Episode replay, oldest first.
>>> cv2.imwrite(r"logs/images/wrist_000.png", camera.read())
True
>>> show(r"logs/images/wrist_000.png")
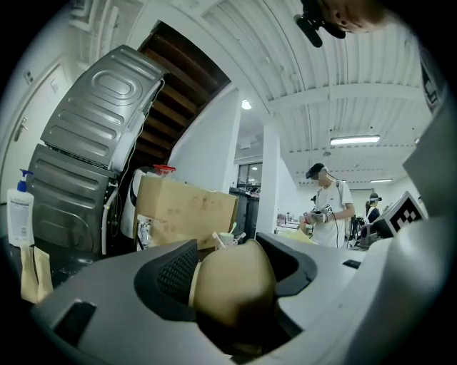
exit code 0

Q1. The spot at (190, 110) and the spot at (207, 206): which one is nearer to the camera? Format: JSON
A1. {"result": "spot at (207, 206)"}

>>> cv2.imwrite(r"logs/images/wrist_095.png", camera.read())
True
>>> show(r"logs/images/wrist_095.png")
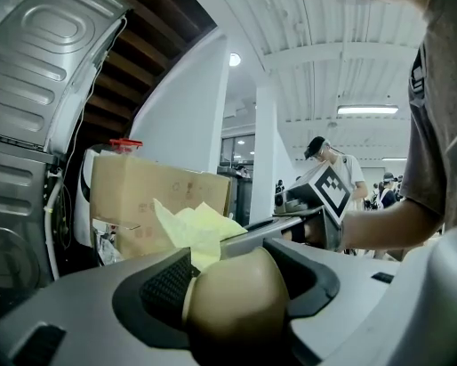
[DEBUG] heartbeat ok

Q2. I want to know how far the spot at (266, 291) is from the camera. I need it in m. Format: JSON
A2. {"result_m": 0.08}

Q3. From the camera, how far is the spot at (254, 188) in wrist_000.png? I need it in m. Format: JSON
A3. {"result_m": 4.25}

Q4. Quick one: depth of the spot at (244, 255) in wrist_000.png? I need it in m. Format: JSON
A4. {"result_m": 0.09}

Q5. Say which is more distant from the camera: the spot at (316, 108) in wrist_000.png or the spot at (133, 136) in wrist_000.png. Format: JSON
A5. {"result": "spot at (316, 108) in wrist_000.png"}

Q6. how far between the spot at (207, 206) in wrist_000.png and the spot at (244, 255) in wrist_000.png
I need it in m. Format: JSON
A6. {"result_m": 0.49}

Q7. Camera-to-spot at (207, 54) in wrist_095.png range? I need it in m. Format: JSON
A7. {"result_m": 1.07}

